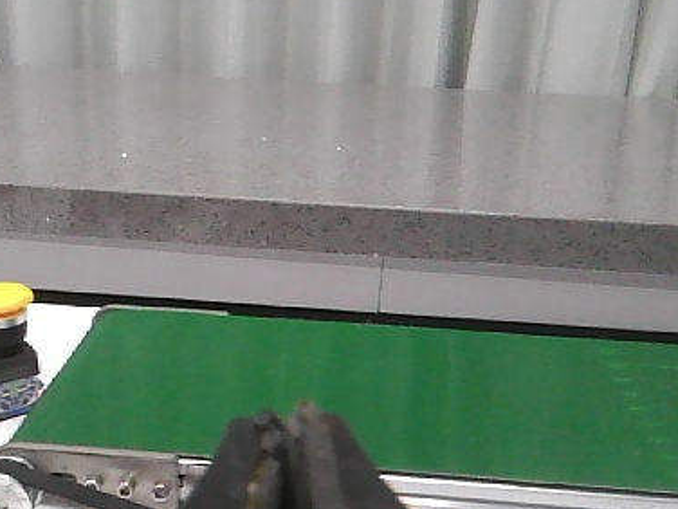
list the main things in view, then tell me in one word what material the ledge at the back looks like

stone

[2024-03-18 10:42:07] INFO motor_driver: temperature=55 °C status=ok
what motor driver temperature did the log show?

55 °c

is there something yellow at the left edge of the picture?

yes, there's a round yellow top on something at the left edge.

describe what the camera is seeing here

a flat green conveyor belt with a metal frame runs across the lower part of the view, with dark gripper fingers poking up in front of it. behind it is a speckled grey stone ledge with pale, curtain-like vertical folds at the back. at the left there's a yellow-topped object sitting by the belt.

is the spot at pixel column 478, row 46 nearer to camera compared to the green belt seen at column 458, row 401
(Y/N)

N

